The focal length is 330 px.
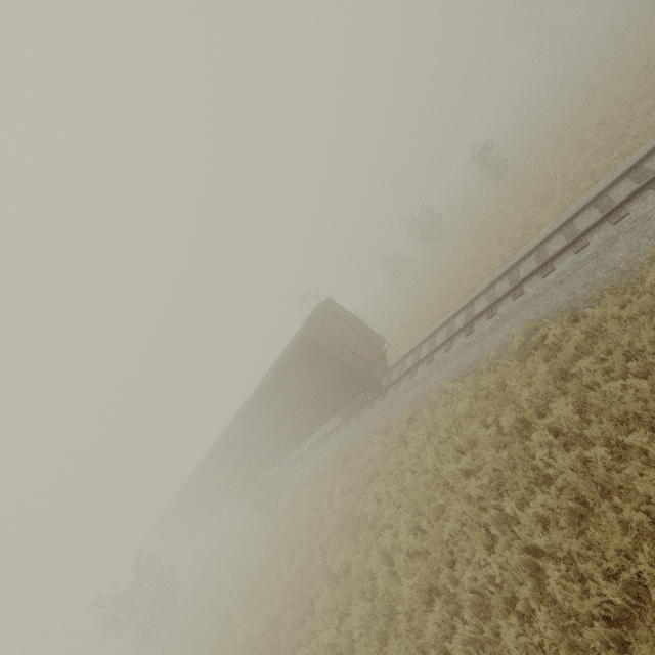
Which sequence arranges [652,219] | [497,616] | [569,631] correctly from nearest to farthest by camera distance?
[569,631], [497,616], [652,219]

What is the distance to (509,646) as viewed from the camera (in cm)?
470

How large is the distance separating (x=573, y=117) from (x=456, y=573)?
24.3 m

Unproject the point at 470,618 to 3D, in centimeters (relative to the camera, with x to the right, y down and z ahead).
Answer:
(257, 523, 589)

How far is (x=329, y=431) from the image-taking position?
18.6 metres

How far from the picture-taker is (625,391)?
19.7 ft

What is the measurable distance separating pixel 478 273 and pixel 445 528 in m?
12.5

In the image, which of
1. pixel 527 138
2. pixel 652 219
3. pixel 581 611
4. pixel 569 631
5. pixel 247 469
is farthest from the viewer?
pixel 527 138

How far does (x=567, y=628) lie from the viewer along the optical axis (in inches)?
189

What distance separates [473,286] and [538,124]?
19.3 m

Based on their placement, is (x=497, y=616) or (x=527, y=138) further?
(x=527, y=138)

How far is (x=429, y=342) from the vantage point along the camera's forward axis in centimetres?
1463

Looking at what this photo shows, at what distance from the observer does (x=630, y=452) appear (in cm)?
556

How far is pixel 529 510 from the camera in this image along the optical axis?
5707mm

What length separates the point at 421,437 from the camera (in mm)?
10734

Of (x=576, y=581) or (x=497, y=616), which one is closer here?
(x=576, y=581)

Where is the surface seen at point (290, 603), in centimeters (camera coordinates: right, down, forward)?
(-132, 973, 1155)

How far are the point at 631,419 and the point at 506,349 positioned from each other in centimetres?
450

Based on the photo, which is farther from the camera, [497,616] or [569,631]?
[497,616]

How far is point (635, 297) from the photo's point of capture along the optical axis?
7.46m

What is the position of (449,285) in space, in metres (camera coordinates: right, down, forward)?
(7.36, -2.56, 19.72)

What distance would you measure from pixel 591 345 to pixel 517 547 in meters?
4.90
